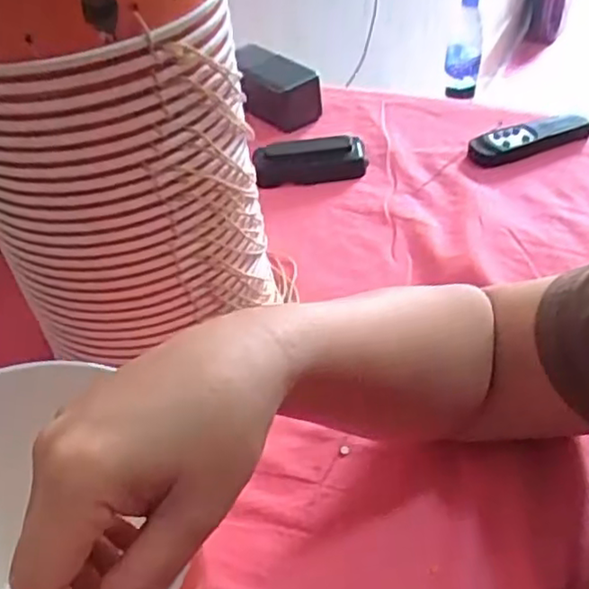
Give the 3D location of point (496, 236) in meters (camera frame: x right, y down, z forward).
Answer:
(0.161, -0.046, 0.544)

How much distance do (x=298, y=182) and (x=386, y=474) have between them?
1.108 feet

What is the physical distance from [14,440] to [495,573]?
0.26 metres

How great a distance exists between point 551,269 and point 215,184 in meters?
0.30

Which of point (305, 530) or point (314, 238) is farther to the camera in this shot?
point (314, 238)

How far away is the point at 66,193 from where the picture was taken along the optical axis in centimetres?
32.9

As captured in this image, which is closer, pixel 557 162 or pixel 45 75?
pixel 45 75

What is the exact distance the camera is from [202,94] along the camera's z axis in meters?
0.33

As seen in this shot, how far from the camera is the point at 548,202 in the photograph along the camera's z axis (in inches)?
23.23

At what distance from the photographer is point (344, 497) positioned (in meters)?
0.39

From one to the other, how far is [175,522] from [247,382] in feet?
0.17

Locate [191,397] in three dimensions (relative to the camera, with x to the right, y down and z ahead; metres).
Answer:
(-0.034, 0.033, 0.211)

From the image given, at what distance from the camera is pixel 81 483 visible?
0.19 metres

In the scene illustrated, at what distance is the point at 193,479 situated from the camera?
0.21 metres

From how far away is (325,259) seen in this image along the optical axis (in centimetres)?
55.9

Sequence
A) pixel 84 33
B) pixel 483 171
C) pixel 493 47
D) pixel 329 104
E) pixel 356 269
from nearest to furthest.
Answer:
pixel 84 33
pixel 356 269
pixel 483 171
pixel 329 104
pixel 493 47

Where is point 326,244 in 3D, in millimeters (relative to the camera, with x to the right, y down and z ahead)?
(27, -43, 574)

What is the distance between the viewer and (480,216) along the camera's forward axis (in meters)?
0.57

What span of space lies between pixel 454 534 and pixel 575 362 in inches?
4.49

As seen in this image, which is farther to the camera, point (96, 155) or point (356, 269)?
point (356, 269)

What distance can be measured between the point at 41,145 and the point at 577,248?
1.350 ft

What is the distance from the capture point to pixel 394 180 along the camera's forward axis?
64.5cm

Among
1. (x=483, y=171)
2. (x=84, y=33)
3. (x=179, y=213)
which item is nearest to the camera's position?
(x=84, y=33)
